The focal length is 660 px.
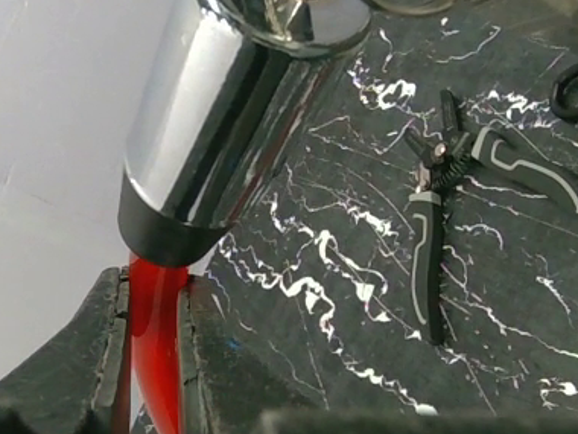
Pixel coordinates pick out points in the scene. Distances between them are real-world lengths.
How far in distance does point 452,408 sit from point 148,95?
1.063 feet

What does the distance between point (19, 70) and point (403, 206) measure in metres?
0.37

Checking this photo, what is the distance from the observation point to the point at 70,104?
61.0 cm

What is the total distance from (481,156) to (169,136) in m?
0.34

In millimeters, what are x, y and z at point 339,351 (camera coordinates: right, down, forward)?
(34, 94, 480)

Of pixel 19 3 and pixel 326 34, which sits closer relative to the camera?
pixel 326 34

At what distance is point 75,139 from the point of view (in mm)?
620

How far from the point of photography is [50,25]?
0.58m

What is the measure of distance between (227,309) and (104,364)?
0.55 m

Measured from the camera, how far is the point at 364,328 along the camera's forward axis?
0.47 m

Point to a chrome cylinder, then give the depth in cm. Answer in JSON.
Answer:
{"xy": [224, 99], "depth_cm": 9.9}

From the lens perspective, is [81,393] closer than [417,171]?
Yes

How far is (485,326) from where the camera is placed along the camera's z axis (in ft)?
1.27

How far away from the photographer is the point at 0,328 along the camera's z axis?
0.64 meters

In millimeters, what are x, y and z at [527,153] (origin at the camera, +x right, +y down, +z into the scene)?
(133, -37, 406)

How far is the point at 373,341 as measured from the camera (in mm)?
456

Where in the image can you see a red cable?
(157,343)

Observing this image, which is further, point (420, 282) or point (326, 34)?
point (420, 282)

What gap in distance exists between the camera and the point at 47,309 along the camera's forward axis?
65.4 cm
